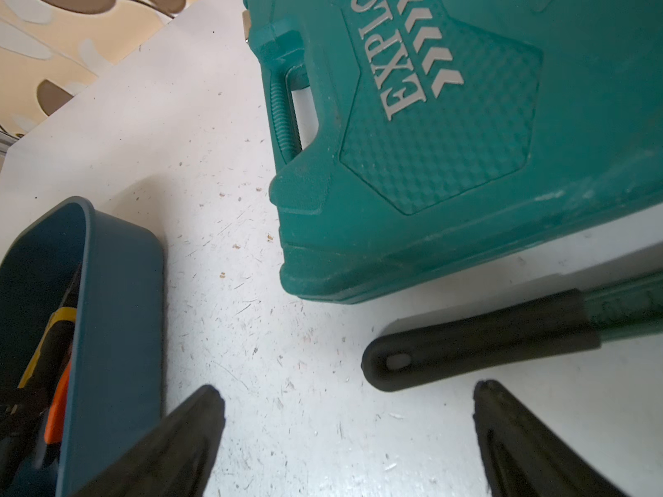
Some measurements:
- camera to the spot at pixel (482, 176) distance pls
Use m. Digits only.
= 0.109
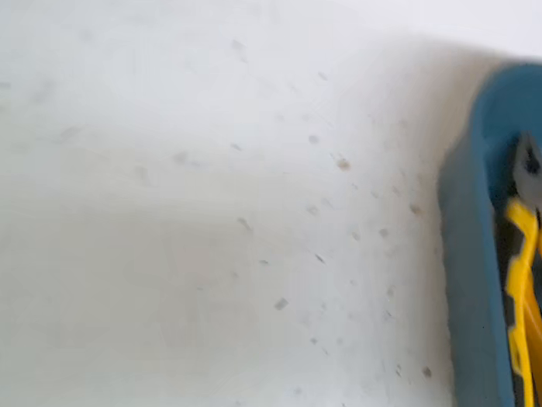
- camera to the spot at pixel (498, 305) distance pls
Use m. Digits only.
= 0.195
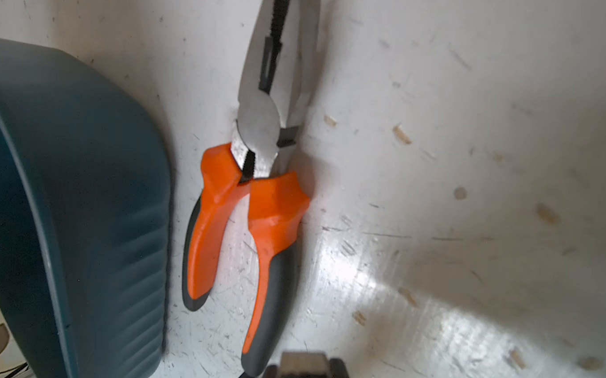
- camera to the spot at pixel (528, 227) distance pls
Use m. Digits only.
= 0.083
